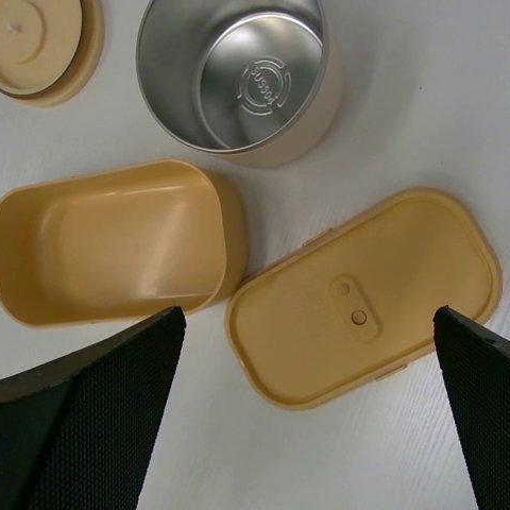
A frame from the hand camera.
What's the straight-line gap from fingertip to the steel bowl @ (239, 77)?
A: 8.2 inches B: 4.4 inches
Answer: A
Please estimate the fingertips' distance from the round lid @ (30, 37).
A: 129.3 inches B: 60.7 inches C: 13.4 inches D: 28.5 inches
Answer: C
